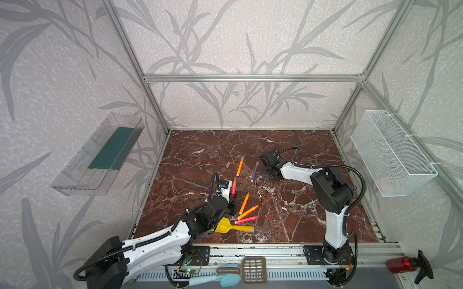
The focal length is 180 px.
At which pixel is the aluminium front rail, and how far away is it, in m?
(383, 263), 0.740 m
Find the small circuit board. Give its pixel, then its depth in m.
(190, 270), 0.718 m
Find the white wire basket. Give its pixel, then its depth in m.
(391, 171), 0.785 m
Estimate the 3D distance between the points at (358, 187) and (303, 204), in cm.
36.3
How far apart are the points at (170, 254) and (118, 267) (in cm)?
20.5
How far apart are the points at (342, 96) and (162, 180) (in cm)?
116.9
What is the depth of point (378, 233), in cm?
83.1
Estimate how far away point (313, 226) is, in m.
0.84
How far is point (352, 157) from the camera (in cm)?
111.5
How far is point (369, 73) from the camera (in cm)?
93.2
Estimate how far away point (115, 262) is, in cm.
41.9
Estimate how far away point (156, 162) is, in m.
1.12
